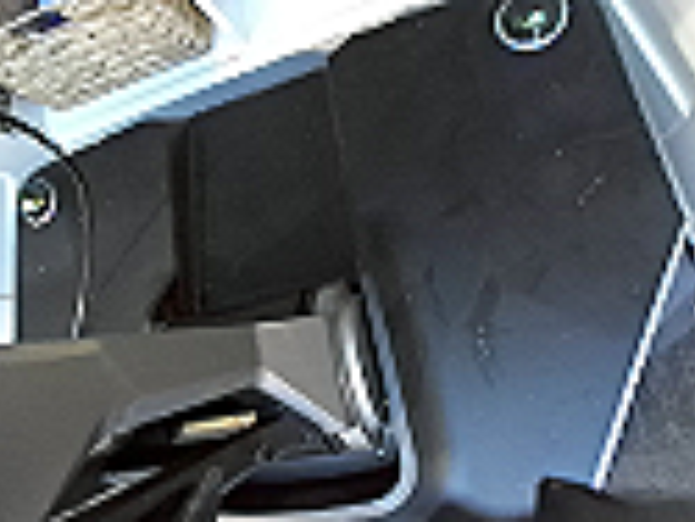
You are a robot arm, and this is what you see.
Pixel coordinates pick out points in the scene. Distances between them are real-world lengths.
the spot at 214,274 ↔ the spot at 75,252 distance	17 cm
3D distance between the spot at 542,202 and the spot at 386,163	13 cm
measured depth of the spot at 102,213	51 cm
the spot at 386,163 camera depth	44 cm
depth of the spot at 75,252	51 cm
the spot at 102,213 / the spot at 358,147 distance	29 cm
